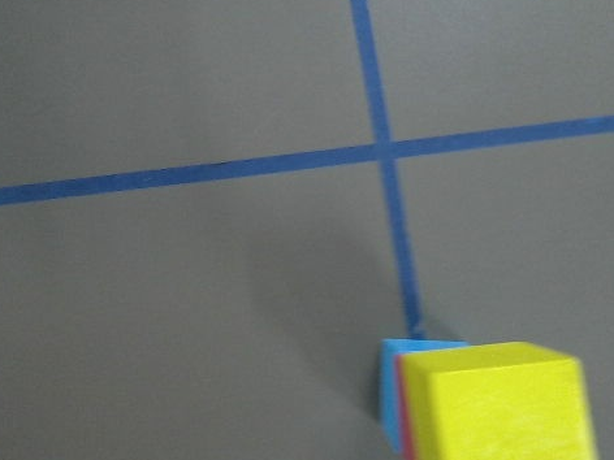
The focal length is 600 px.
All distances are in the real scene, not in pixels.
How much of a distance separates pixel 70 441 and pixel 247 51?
23.8 cm

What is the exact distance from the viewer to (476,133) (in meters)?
0.34

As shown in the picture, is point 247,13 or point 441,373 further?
point 247,13

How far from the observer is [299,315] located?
0.34 meters

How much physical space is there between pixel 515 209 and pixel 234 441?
0.21 meters

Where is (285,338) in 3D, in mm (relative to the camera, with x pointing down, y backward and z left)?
(61, -339, 12)

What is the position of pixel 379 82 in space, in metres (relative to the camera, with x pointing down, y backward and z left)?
(-0.085, -0.346, -0.042)

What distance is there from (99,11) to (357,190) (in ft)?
0.58

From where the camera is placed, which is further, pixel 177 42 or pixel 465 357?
pixel 177 42

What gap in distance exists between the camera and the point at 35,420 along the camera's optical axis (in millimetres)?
338

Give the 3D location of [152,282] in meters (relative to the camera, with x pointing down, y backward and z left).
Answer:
(0.029, -0.341, 0.086)

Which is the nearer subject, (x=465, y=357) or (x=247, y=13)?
(x=465, y=357)

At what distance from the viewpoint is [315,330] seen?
0.34 meters

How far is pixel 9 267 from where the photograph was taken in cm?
34.1

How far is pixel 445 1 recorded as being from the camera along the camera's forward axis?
0.35m

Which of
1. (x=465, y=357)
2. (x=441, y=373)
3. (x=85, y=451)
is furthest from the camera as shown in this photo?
(x=85, y=451)

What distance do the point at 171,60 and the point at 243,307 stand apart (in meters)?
0.15

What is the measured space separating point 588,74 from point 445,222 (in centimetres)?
12.2

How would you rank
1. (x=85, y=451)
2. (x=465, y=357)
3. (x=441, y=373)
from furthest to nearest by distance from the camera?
(x=85, y=451)
(x=465, y=357)
(x=441, y=373)

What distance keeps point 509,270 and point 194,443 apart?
0.20 m

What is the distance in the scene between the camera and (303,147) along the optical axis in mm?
344

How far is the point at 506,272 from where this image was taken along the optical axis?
34.1 centimetres

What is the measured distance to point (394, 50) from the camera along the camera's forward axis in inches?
13.66
